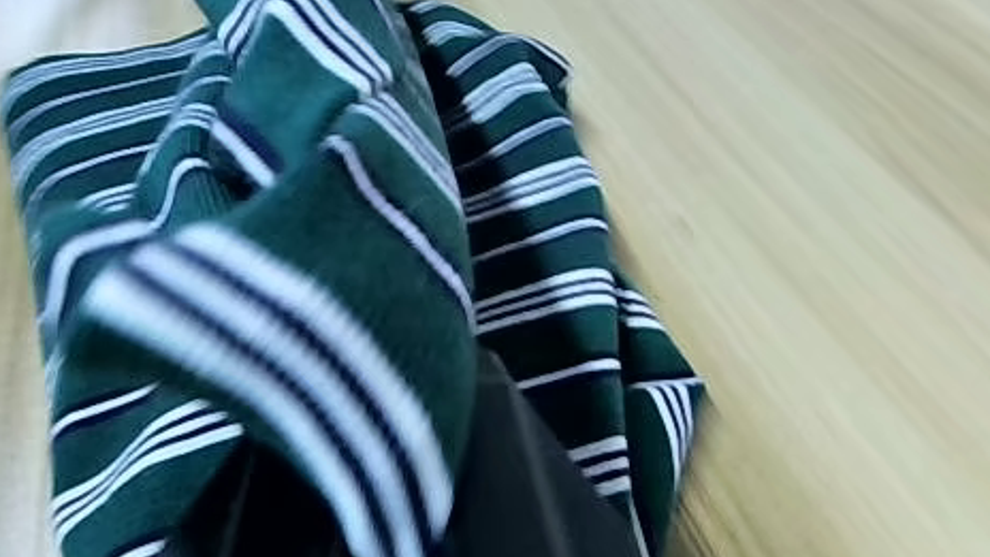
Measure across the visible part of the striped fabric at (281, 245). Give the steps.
Actual size ≈ 16.4 cm
Endpoints: (34, 285), (601, 195)
Apparent size = √((601 − 34)² + (285 − 195)²) = 574 px
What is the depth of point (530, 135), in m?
0.189
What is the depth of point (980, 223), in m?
0.186
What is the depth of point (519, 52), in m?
0.211
